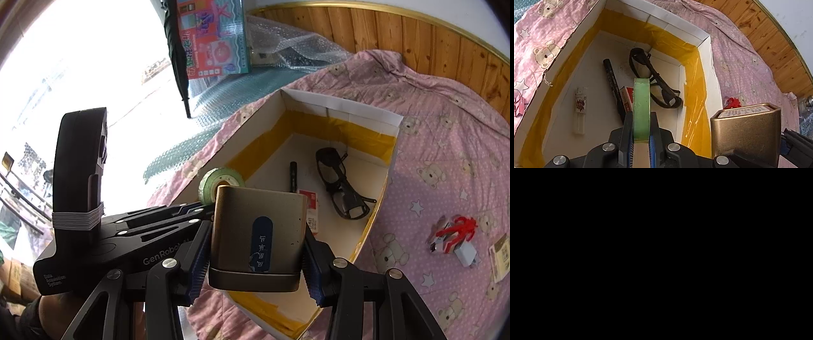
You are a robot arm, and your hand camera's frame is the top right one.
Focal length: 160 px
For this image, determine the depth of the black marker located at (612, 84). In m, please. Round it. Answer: 0.29
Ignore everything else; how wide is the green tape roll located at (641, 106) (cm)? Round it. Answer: 1
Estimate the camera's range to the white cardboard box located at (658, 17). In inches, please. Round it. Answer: 11
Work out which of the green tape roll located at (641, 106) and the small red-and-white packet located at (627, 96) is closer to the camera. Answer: green tape roll
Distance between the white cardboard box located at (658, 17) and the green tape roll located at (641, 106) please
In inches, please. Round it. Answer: 9
